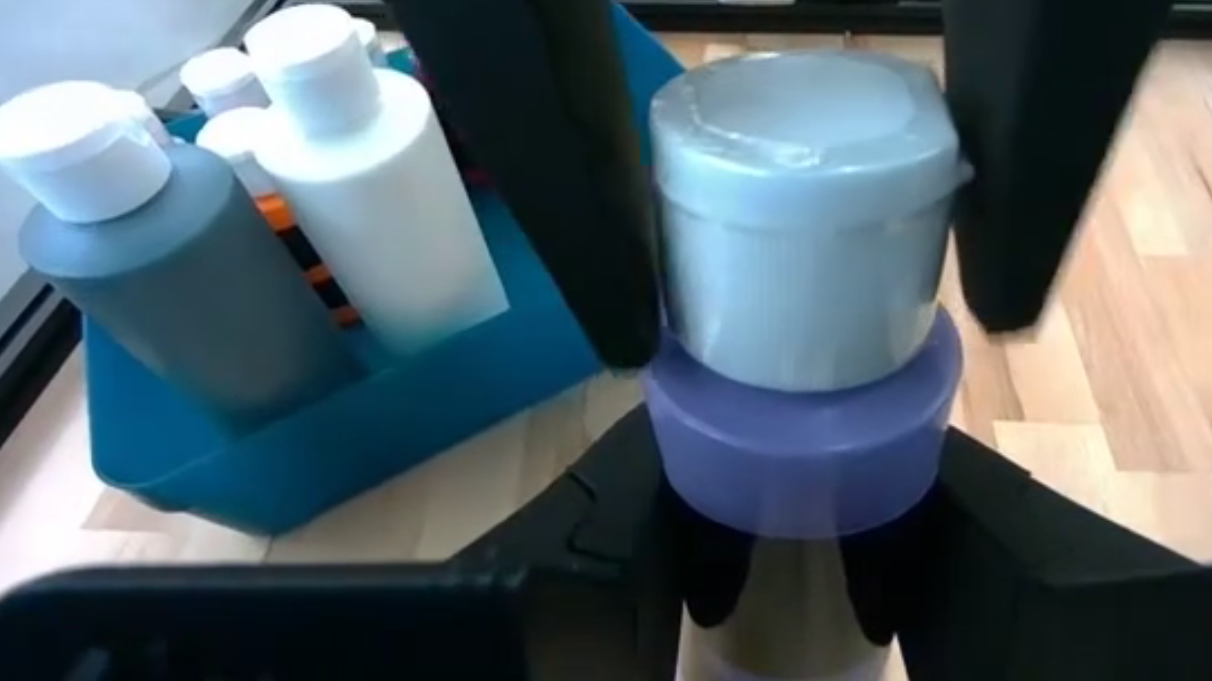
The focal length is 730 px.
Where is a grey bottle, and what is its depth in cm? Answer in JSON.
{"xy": [150, 240], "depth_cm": 17.5}
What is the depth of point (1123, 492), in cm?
27.2
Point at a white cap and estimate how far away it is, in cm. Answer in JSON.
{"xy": [70, 146], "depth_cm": 15.8}
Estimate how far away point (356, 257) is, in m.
0.219
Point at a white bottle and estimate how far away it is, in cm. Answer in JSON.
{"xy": [358, 166], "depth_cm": 19.4}
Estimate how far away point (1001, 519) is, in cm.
6.6
